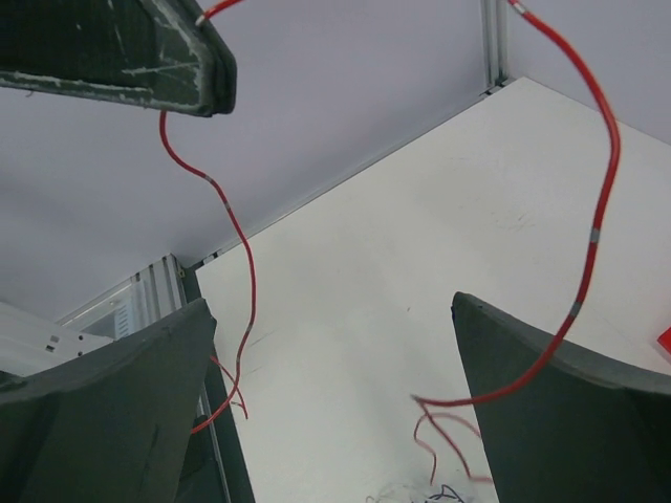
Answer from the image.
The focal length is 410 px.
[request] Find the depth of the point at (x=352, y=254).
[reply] Maybe 24.9 inches.
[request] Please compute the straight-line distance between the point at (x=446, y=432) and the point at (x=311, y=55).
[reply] About 22.5 inches apart.
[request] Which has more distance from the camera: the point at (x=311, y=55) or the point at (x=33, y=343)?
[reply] The point at (x=311, y=55) lies farther out.
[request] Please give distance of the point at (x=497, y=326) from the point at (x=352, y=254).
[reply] Straight line: 20.5 inches.
